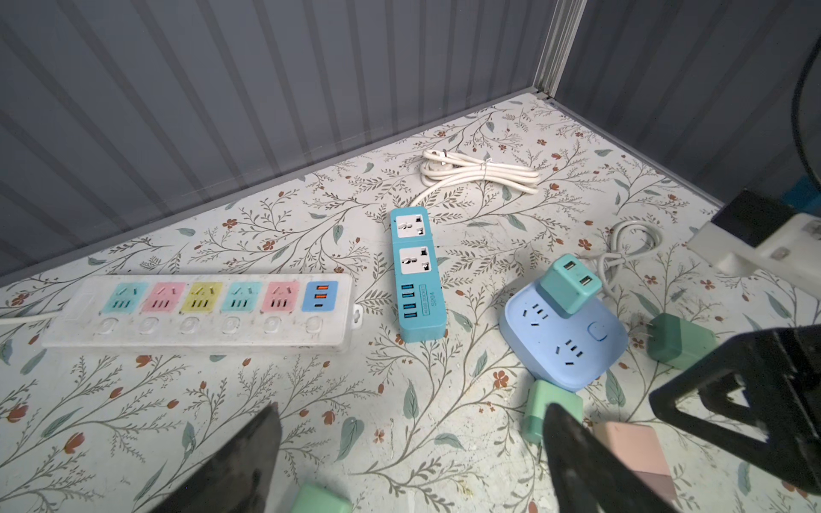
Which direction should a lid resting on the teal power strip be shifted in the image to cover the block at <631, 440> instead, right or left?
Right
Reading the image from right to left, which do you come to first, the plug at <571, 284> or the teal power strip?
The plug
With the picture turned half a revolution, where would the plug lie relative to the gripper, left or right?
Left
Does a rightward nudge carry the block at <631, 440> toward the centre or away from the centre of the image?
Away from the centre
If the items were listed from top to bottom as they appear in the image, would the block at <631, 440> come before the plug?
No
